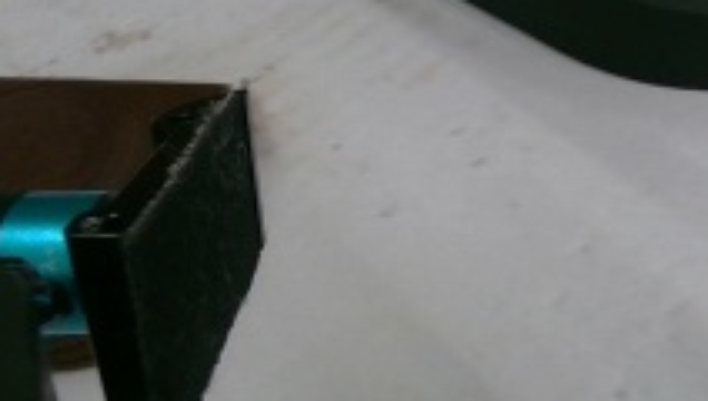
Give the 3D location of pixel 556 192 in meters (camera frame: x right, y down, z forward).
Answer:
(0.059, -0.002, 0.205)

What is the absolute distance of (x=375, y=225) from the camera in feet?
0.675

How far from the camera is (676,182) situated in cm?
20.2

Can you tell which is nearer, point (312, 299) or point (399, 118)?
point (312, 299)

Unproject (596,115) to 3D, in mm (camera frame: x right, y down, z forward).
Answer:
(77, -27, 223)

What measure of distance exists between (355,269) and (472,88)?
0.080 m

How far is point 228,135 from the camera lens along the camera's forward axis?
10.2cm

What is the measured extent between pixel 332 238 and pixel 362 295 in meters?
0.021

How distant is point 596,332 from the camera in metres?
0.175

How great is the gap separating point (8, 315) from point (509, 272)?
14.0 cm

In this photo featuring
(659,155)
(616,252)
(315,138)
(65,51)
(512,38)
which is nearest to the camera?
(616,252)

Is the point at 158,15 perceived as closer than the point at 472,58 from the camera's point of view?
No

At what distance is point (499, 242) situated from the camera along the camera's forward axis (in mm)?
196

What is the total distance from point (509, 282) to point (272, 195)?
75 millimetres

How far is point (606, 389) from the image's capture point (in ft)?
0.540

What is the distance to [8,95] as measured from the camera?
0.709ft

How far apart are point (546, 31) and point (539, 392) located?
131 millimetres

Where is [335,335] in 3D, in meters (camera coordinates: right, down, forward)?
(-0.004, 0.034, 0.184)

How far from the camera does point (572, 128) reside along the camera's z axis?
0.221m

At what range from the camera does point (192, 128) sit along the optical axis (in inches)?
3.77

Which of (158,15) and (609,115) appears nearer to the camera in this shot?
(609,115)

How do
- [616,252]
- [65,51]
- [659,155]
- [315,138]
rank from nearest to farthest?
[616,252], [659,155], [315,138], [65,51]

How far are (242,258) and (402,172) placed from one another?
0.385ft
